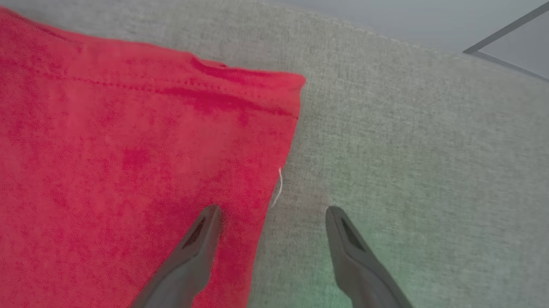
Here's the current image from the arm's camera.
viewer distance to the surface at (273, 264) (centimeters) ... 12.0
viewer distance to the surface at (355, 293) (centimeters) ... 7.6
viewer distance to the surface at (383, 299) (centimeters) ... 6.8
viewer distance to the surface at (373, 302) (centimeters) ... 6.9
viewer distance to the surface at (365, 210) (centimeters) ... 13.5
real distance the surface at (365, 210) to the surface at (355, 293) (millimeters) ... 64
